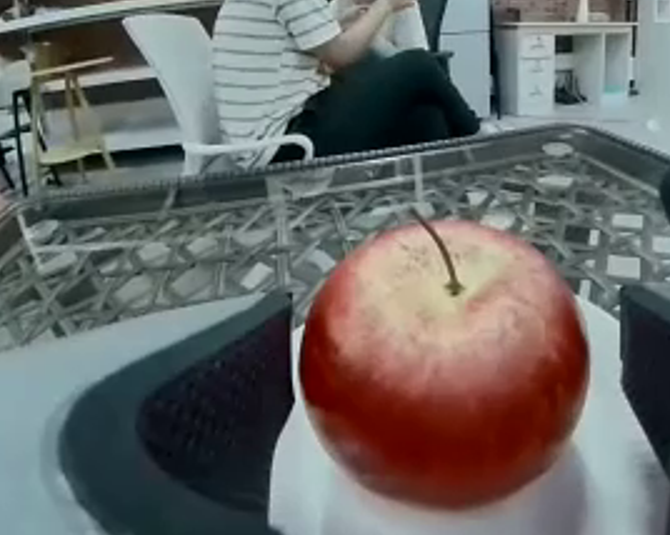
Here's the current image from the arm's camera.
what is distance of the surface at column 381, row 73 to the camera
87.1cm
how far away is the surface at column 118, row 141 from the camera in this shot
250.2cm
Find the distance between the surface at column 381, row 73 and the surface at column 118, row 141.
230.2cm
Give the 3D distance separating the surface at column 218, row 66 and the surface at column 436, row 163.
77.0cm
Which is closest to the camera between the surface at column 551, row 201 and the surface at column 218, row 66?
the surface at column 551, row 201
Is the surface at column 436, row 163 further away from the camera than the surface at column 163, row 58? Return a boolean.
false
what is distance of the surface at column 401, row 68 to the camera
85.7cm
